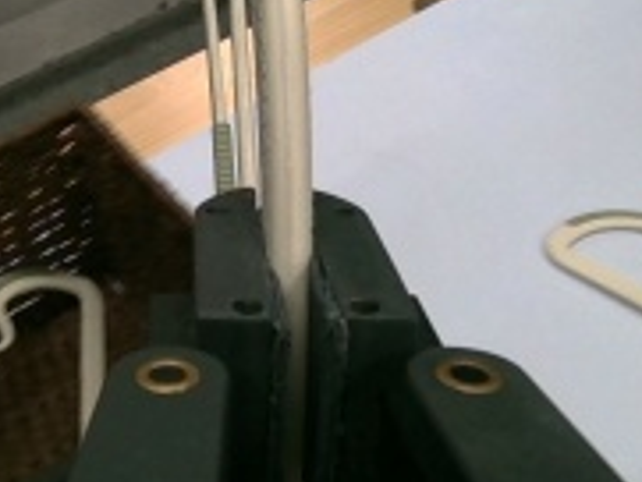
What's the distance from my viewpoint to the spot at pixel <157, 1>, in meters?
1.693 m.

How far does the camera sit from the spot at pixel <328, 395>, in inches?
3.3 in.

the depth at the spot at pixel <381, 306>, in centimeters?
8.3 cm.

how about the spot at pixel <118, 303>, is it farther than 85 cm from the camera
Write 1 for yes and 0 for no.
0

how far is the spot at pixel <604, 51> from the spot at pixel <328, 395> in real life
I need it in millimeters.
576 mm.

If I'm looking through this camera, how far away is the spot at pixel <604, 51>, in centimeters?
59.9 cm.

